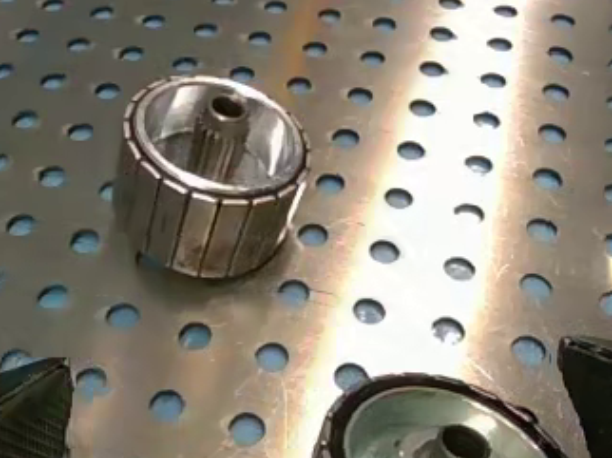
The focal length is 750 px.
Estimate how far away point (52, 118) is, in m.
0.18
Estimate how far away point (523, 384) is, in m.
0.14
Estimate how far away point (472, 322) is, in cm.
14.9
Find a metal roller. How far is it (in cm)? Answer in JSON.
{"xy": [213, 160], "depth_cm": 14.5}
